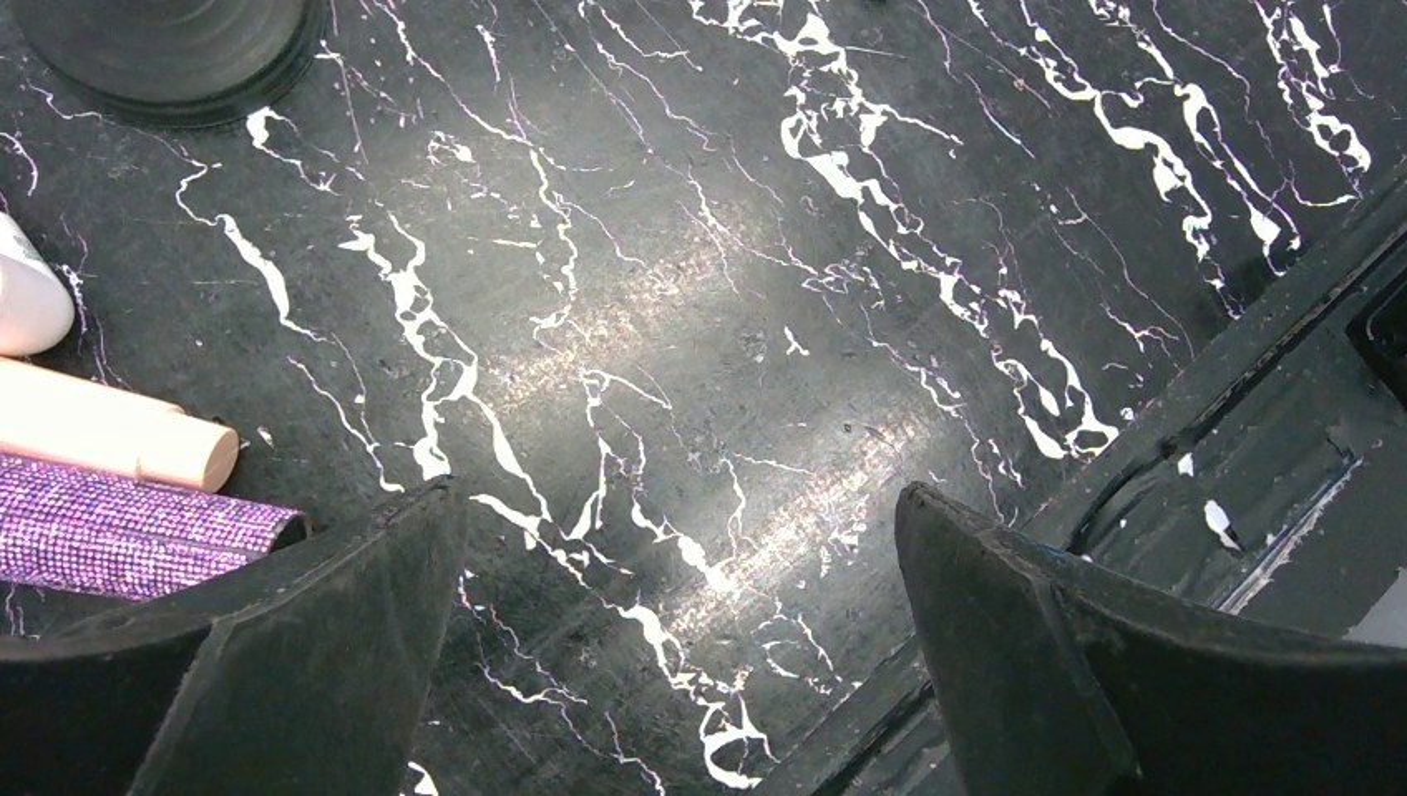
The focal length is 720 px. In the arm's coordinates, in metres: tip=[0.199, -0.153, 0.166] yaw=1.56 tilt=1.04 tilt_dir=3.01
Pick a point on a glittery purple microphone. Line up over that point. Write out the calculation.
Glittery purple microphone: pixel (105, 534)
Where the gripper would land: (615, 502)
Error right in the picture ≈ -0.163 m
Error up in the picture ≈ -0.012 m
Picture right, in the arm's axes = (cos(yaw), sin(yaw)) = (cos(1.56), sin(1.56)) = (0.011, 1.000)
Picture up, in the arm's axes = (-sin(yaw), cos(yaw)) = (-1.000, 0.011)
Move = error right × picture right + error up × picture up = -0.163 × (0.011, 1.000) + (-0.012) × (-1.000, 0.011) = (0.010, -0.163) m
Target = tip + move = (0.199, -0.153) + (0.010, -0.163) = (0.209, -0.316) m
Distance to move = √(0.010² + (-0.163)²) = 0.163 m
Lined up before the move (within 0.02 m)? 0.163 ≥ 0.02, so no
